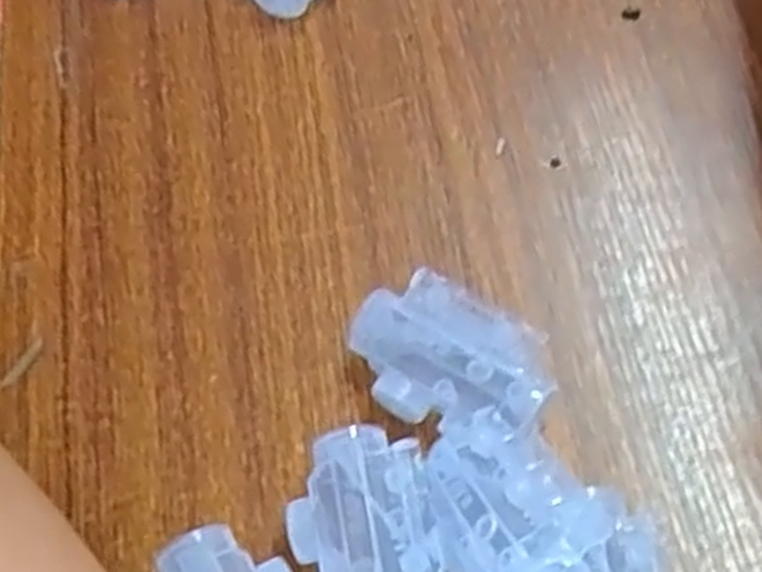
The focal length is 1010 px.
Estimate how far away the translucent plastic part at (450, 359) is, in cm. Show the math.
Edges: (348, 346), (540, 346)
True span ≈ 6.5 cm
Apparent span = 540 - 348 = 192 px
Depth = focal length · true span / apparent span = 1010 · 6.5 / 192 = 34.2 cm
